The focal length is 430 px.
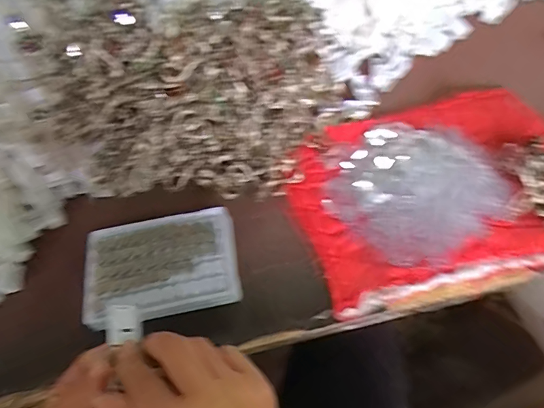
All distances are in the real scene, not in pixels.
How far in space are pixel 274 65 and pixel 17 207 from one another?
300 mm

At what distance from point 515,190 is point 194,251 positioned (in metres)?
0.32

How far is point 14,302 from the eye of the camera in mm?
425

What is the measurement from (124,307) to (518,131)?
462 millimetres

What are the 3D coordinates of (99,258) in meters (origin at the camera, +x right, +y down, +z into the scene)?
(-0.159, 0.051, 0.410)

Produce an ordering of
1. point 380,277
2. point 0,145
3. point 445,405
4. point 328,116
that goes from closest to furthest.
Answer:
1. point 380,277
2. point 0,145
3. point 328,116
4. point 445,405

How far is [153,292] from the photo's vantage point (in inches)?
15.39

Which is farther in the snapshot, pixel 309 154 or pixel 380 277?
pixel 309 154

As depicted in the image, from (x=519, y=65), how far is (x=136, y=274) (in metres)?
0.54

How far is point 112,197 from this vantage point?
1.574 feet

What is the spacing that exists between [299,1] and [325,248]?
29.2 cm

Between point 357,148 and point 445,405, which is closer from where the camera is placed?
point 357,148

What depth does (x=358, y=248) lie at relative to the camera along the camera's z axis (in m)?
0.41

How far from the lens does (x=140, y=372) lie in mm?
269

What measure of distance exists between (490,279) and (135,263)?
0.33 metres

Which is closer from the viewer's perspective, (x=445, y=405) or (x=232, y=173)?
(x=232, y=173)

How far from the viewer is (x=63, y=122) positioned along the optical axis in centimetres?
42.8

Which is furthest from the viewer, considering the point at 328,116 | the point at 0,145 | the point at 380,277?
the point at 328,116

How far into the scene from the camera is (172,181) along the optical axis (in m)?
0.47

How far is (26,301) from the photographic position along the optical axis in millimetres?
430

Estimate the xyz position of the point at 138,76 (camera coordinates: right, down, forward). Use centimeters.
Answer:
(-12.8, -12.3, 42.2)

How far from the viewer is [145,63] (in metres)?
0.44

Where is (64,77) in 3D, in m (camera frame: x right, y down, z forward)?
(-0.201, -0.124, 0.432)
